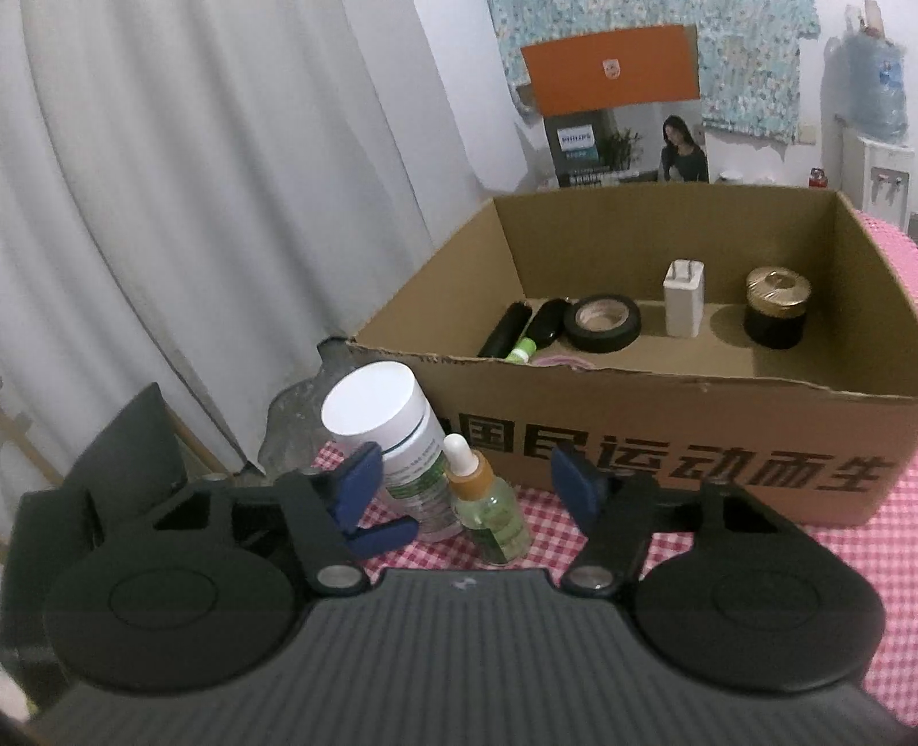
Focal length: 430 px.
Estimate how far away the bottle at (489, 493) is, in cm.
20.4
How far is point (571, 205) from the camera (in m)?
0.338
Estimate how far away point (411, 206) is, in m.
1.521
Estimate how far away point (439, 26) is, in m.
1.173
